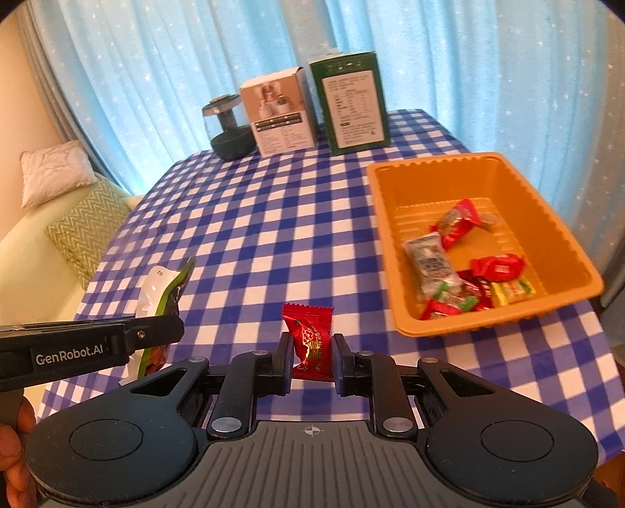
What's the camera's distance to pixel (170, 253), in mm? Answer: 478 mm.
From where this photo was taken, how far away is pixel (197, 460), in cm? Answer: 4.5 cm.
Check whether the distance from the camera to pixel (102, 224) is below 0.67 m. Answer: No.
